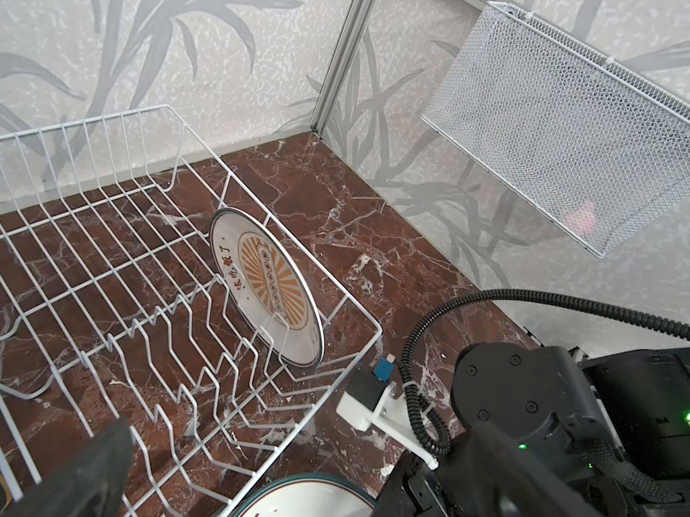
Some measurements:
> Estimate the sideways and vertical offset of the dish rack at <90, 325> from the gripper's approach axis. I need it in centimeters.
24.9 centimeters to the left / 18.0 centimeters down
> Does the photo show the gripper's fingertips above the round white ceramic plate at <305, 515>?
Yes
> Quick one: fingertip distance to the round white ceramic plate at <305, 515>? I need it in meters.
About 0.323 meters
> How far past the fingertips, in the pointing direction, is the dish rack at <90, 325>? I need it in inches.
About 10.9 inches
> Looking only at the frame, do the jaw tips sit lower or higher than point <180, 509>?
Higher
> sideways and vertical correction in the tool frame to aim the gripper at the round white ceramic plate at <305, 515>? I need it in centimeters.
0.9 centimeters to the right / 29.4 centimeters down
